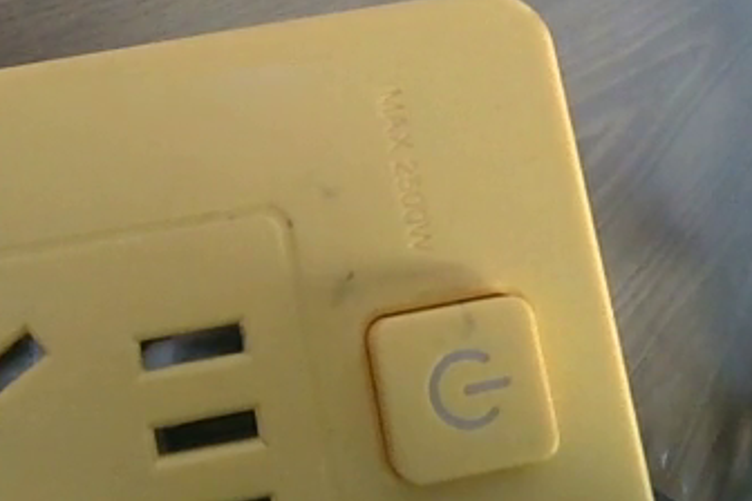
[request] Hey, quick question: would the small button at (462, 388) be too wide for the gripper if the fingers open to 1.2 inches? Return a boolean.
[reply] False
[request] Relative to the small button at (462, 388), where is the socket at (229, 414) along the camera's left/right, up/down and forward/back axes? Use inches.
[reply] Left: 0.7 inches; down: 0.1 inches; back: 0.0 inches.
